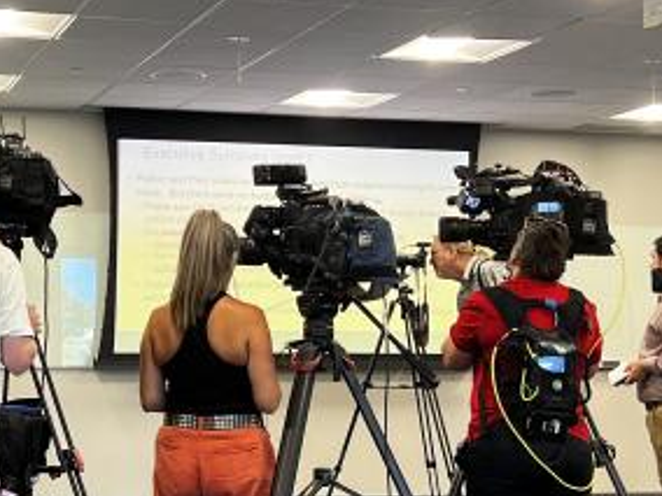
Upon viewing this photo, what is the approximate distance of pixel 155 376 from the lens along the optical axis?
387 cm

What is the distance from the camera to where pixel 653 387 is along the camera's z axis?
6762mm

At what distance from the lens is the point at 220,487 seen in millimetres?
3749

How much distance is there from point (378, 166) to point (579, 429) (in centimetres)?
698

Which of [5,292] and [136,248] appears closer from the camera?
[5,292]

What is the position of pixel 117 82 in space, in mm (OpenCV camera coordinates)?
(-1333, -1034, 9104)

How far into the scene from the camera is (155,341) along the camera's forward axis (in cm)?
385

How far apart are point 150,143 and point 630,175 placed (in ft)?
12.8

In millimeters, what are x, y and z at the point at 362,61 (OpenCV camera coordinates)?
(176, -1068, 8444)

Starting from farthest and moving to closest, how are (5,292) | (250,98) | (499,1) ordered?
1. (250,98)
2. (499,1)
3. (5,292)

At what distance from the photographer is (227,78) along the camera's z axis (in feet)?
29.5

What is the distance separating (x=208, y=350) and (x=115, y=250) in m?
6.57

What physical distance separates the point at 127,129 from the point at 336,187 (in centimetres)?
160

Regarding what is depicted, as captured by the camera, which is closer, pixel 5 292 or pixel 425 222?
pixel 5 292

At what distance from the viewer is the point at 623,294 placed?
11.7 metres

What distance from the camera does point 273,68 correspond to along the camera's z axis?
341 inches

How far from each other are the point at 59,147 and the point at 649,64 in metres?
4.12

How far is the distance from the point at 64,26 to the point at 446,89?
294 cm

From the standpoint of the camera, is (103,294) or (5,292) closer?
(5,292)

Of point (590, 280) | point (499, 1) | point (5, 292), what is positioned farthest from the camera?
point (590, 280)

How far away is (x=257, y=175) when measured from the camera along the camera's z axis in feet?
13.6

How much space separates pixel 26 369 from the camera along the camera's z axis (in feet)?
11.3

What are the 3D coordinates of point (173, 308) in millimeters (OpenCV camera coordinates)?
(-407, 156, 3792)
